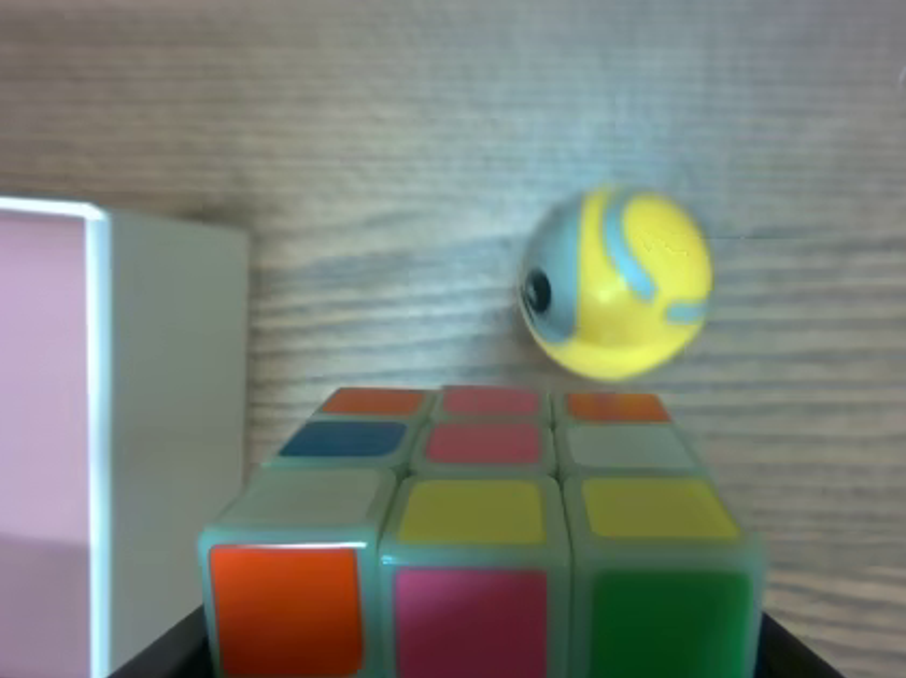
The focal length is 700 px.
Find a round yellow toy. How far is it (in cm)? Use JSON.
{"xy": [618, 259], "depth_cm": 18.9}
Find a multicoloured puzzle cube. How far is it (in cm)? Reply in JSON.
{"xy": [485, 560], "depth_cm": 6.6}
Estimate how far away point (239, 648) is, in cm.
7.1
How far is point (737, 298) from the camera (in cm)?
24.2
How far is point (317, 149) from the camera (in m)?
0.25
